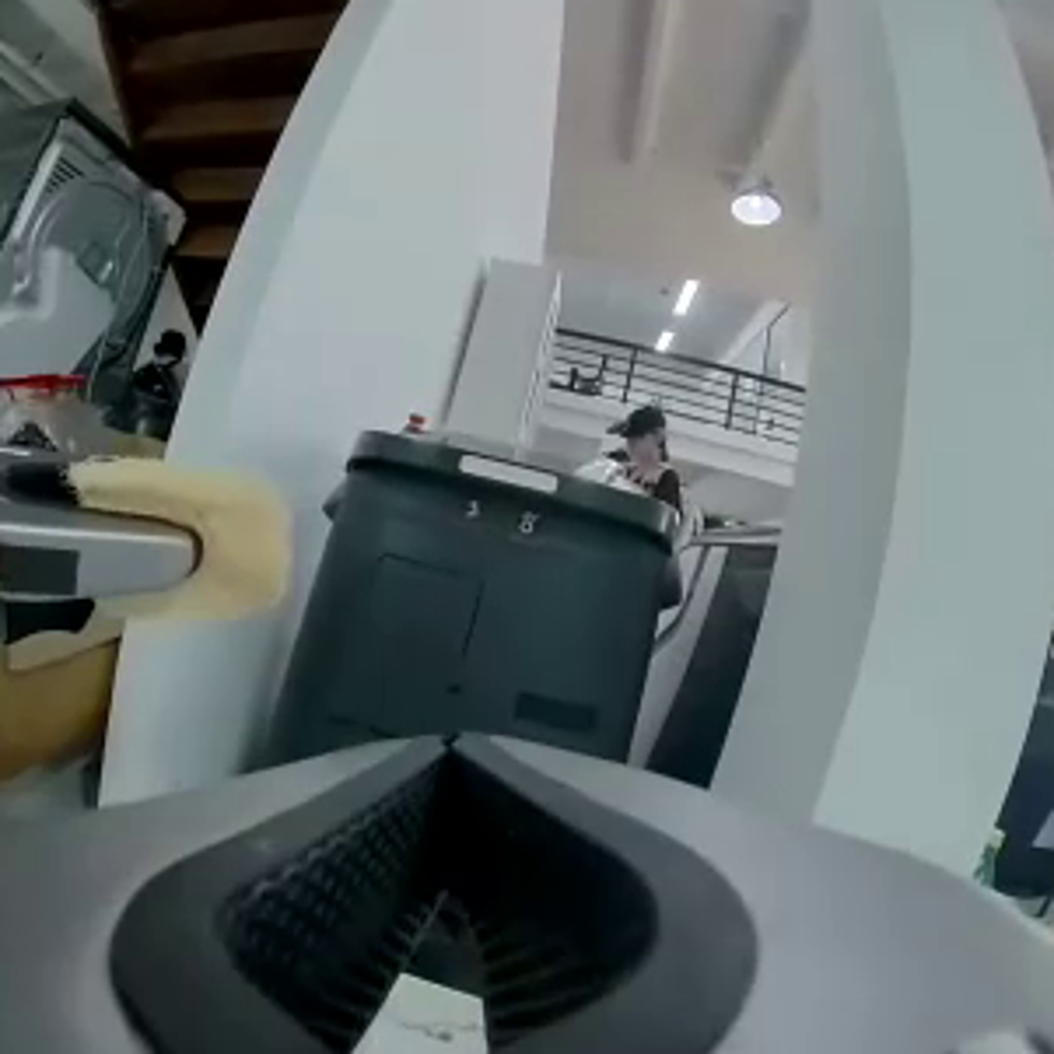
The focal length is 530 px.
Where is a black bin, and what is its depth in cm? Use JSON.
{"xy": [488, 593], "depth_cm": 72.4}
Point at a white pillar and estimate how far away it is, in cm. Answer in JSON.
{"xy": [908, 611], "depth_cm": 35.0}
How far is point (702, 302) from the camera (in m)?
5.550
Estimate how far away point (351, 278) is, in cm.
97.2
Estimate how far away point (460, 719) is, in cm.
71.0
